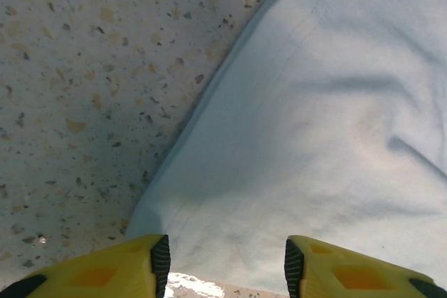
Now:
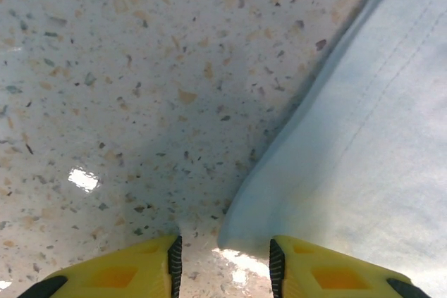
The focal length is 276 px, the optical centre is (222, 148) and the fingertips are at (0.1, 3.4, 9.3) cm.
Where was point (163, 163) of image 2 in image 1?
[54, 191]
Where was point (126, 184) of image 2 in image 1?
[12, 216]
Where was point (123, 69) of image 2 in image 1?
[2, 100]
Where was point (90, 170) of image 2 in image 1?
out of view
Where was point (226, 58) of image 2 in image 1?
[114, 90]
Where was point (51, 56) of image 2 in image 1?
out of view
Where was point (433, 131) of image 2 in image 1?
[292, 147]
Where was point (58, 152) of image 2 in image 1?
out of view
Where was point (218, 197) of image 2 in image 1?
[115, 218]
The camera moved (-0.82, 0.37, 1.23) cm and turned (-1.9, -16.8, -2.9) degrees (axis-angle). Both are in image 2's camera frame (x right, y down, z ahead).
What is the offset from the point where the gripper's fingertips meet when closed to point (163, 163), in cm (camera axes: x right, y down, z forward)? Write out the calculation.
Match in image 1: (54, 191)
Lens distortion: small, but there's too little parallax to triangulate reliably
Depth: about 8.6 cm
Right of the camera = (x - centre x) * depth / focal length = (163 - 222) * 8.6 / 276 = -1.8 cm
Down from the camera = (y - centre y) * depth / focal length = (163 - 148) * 8.6 / 276 = 0.5 cm
From the fingertips = (right, down, depth) - fingertips = (-1.8, 0.5, 8.6) - (0.1, 3.4, 9.3) = (-1.9, -2.9, -0.7) cm
Between the fingers? no
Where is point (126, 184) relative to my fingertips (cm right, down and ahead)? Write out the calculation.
Match in image 1: (12, 216)
Lens distortion: small
Without the rotation = (12, 216) rotated by (1.9, 16.8, 2.9) degrees = (118, 190)
Disparity in x = 118 - 126 = -8 px, too small to triangulate
Depth: about 8.7 cm
Right of the camera = (x - centre x) * depth / focal length = (126 - 222) * 8.7 / 276 = -3.0 cm
Down from the camera = (y - centre y) * depth / focal length = (184 - 148) * 8.7 / 276 = 1.1 cm
From the fingertips = (right, down, depth) - fingertips = (-3.0, 1.1, 8.7) - (0.1, 3.4, 9.3) = (-3.1, -2.3, -0.6) cm
Between the fingers? no
